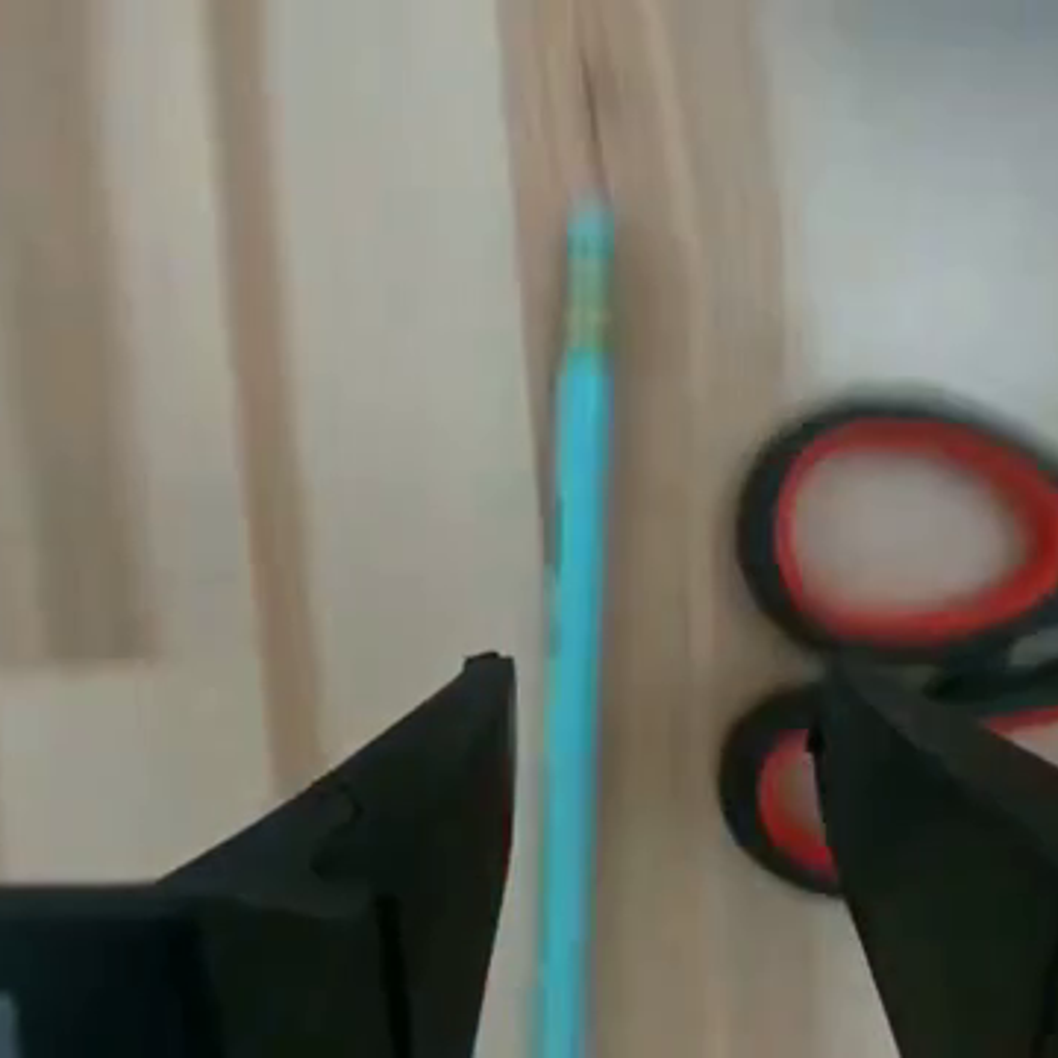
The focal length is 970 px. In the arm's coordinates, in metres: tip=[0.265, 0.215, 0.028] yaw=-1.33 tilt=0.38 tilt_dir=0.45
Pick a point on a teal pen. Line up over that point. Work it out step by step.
Teal pen: pixel (574, 589)
Spot straight below the gripper: (665, 664)
Error right in the image ≈ -0.013 m
Error up in the image ≈ 0.011 m
Image right, in the arm's axes = (cos(yaw), sin(yaw)) = (cos(-1.33), sin(-1.33)) = (0.238, -0.971)
Image up, in the arm's axes = (-sin(yaw), cos(yaw)) = (0.971, 0.238)
Move = error right × image right + error up × image up = -0.013 × (0.238, -0.971) + 0.011 × (0.971, 0.238) = (0.008, 0.015) m
New position = tip + move = (0.265, 0.215) + (0.008, 0.015) = (0.273, 0.230) m
Distance to move = √(0.008² + 0.015²) = 0.017 m
Lined up before moving (within 0.02 m)? 0.017 < 0.02, so yes
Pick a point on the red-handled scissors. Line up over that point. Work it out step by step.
Red-handled scissors: pixel (938, 601)
Spot straight below the gripper: (665, 664)
Error right in the image ≈ 0.040 m
Error up in the image ≈ 0.010 m
Image right, in the arm's axes = (cos(yaw), sin(yaw)) = (cos(-1.33), sin(-1.33)) = (0.238, -0.971)
Image up, in the arm's axes = (-sin(yaw), cos(yaw)) = (0.971, 0.238)
Move = error right × image right + error up × image up = 0.040 × (0.238, -0.971) + 0.010 × (0.971, 0.238) = (0.019, -0.036) m
New position = tip + move = (0.265, 0.215) + (0.019, -0.036) = (0.284, 0.179) m
Distance to move = √(0.019² + (-0.036)²) = 0.041 m
Lined up before moving (within 0.02 m)? 0.041 ≥ 0.02, so no
